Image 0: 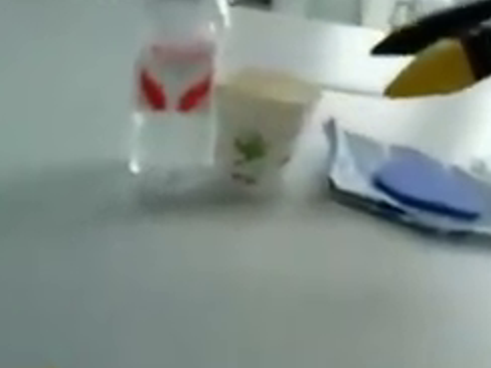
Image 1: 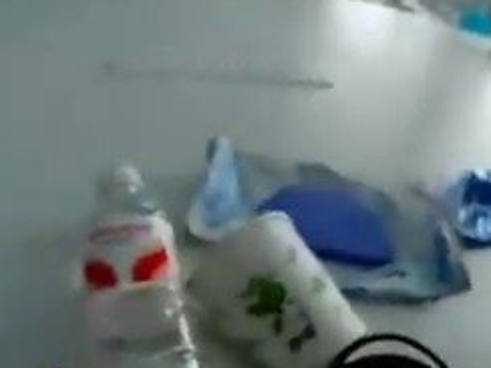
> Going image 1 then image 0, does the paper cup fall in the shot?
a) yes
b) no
b
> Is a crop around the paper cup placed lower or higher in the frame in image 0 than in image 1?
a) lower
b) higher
b
